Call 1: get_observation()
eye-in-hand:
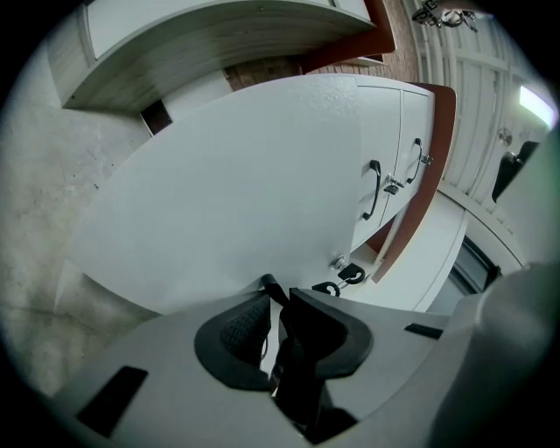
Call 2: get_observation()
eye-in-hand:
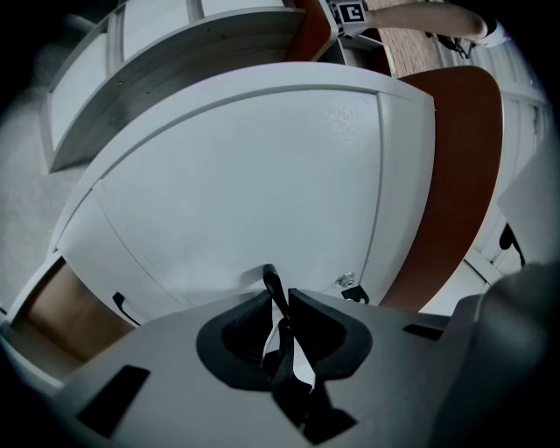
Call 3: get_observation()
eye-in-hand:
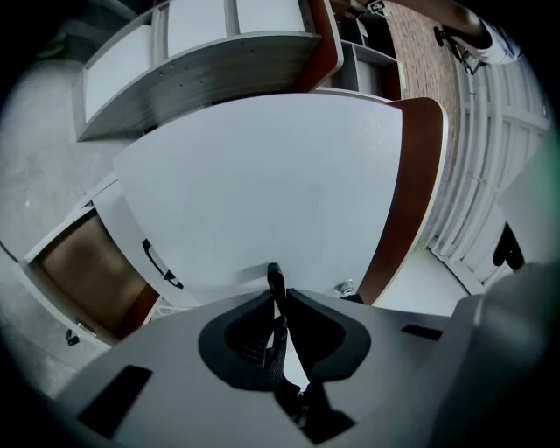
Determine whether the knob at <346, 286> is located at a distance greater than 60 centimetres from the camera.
no
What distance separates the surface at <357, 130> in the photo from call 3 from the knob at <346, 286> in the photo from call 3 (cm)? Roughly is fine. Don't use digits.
twenty-six centimetres
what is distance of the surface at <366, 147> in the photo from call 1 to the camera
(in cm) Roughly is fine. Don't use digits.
thirteen centimetres
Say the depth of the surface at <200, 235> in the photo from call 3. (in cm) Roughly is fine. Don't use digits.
fifteen centimetres
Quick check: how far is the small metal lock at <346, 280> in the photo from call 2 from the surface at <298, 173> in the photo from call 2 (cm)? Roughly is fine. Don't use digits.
eleven centimetres
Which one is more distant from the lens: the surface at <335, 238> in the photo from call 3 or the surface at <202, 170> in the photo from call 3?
the surface at <335, 238> in the photo from call 3
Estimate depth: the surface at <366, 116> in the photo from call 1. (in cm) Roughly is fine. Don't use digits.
eleven centimetres
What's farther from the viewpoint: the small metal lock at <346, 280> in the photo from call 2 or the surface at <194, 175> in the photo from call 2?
the small metal lock at <346, 280> in the photo from call 2
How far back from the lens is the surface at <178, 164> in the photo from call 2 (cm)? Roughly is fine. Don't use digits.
five centimetres
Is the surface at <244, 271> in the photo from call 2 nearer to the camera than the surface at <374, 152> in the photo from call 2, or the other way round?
the surface at <374, 152> in the photo from call 2
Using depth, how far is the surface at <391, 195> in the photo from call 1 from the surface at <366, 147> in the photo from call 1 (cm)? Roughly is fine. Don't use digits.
eighteen centimetres
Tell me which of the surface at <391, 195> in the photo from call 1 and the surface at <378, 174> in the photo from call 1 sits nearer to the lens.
the surface at <378, 174> in the photo from call 1
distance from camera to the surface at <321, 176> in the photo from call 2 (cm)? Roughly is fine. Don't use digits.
seven centimetres
